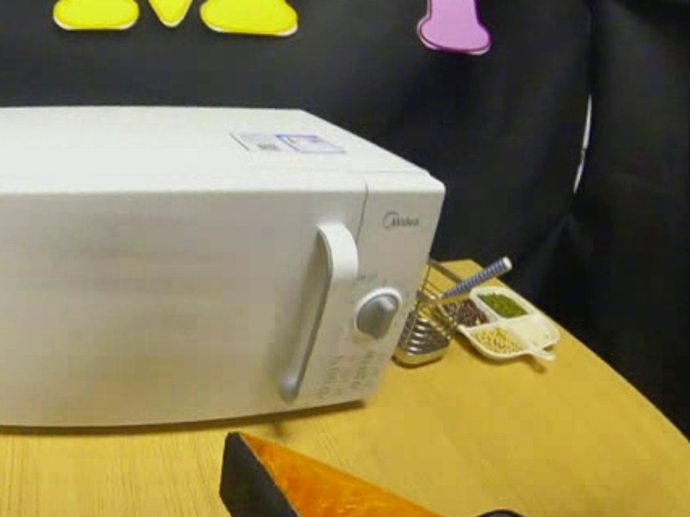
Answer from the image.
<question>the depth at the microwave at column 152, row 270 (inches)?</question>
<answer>The camera is 11.7 inches from the microwave at column 152, row 270.</answer>
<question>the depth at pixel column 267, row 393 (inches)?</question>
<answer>The camera is 15.9 inches from pixel column 267, row 393.</answer>
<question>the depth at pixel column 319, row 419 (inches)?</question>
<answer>The camera is 17.6 inches from pixel column 319, row 419.</answer>
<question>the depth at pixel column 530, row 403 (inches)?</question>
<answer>The camera is 20.8 inches from pixel column 530, row 403.</answer>
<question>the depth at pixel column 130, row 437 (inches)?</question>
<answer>The camera is 14.4 inches from pixel column 130, row 437.</answer>
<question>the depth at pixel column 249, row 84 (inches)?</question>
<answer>The camera is 25.6 inches from pixel column 249, row 84.</answer>
